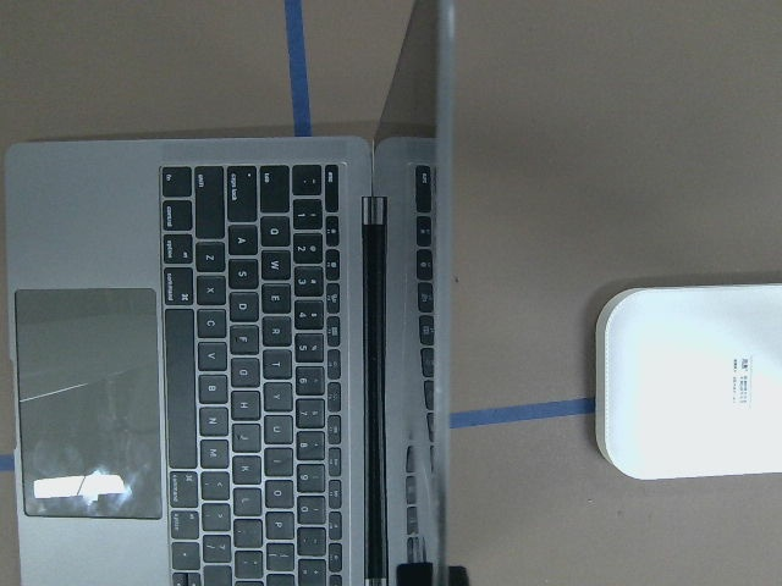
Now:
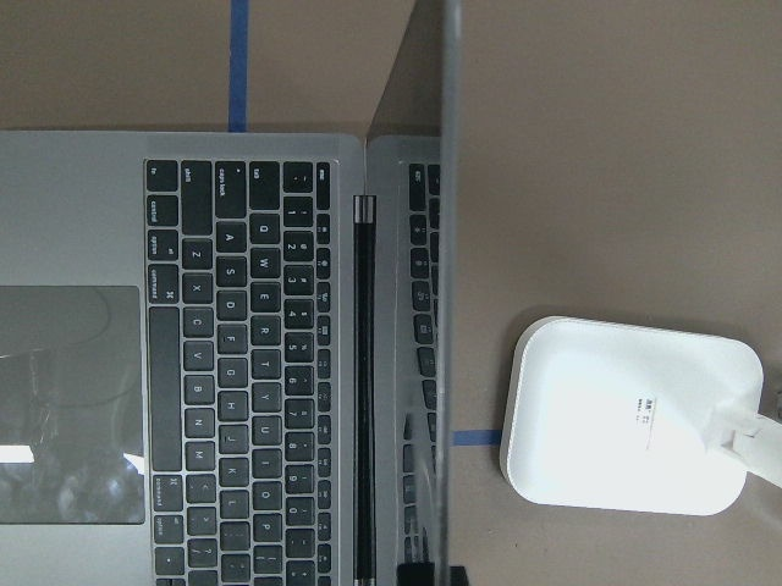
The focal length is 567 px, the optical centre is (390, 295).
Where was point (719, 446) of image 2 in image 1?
out of view
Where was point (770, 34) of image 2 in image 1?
out of view
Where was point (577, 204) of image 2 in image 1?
[650, 165]
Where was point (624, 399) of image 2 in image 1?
[718, 362]
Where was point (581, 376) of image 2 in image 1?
[671, 340]
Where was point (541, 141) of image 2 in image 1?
[607, 104]
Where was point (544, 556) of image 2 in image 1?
[648, 525]
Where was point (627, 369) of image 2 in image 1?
[719, 328]
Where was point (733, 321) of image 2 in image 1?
out of view
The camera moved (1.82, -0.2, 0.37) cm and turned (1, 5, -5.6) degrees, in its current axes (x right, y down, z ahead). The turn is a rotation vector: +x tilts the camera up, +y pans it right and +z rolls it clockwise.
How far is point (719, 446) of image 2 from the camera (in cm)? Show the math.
Same point in image 1: out of view, so can't triangulate
Depth ≈ 36.4 cm
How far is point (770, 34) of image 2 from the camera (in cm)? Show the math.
Same point in image 1: out of view, so can't triangulate
Depth ≈ 37.7 cm
